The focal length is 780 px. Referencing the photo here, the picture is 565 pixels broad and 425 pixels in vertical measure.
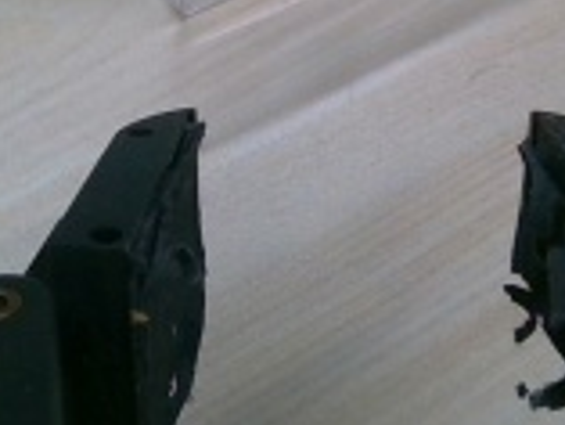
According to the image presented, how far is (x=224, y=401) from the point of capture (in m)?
0.15

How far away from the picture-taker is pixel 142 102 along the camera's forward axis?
0.17 meters

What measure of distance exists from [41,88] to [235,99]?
1.68 inches

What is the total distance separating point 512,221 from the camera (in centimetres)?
16.9

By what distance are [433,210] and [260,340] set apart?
0.152 ft

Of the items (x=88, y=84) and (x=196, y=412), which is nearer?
(x=196, y=412)

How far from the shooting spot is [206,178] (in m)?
0.17

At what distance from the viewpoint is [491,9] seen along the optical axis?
0.19m

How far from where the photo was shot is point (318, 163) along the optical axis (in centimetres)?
17.0

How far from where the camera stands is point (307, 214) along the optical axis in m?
0.17

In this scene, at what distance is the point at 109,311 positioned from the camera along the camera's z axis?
0.254 ft

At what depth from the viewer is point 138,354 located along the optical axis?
0.08 metres

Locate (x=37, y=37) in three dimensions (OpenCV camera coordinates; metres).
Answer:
(-0.055, -0.040, 0.175)

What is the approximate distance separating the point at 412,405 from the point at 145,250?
89 millimetres

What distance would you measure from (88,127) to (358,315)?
0.07 m

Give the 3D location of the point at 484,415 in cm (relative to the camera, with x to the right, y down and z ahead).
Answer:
(3.9, 3.9, 15.3)

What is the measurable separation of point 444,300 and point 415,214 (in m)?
0.02

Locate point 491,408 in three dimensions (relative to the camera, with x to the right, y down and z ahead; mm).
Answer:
(40, 37, 153)

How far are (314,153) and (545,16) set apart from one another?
7.2 centimetres

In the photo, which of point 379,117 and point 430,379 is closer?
point 430,379

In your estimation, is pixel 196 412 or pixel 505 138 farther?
pixel 505 138
